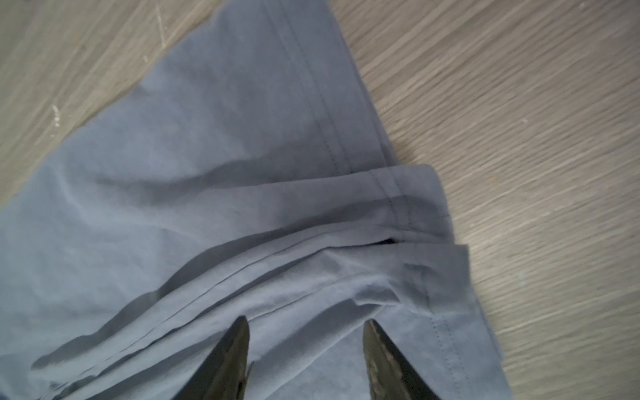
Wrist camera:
find the forward offset of the stacked hem layers near (419, 193) from the fingertips along the approach axis
Give it in m.
Answer: 0.041
In which direction and by how much should the end effector translate sideways to align with the stacked hem layers near (419, 193) (m)? Count right as positive.
Answer: 0.057
how far is the stacked hem layers near (419, 193) off the gripper line vertically in the hand cam
Give it in m. Use signs: + is down.
Answer: -0.039
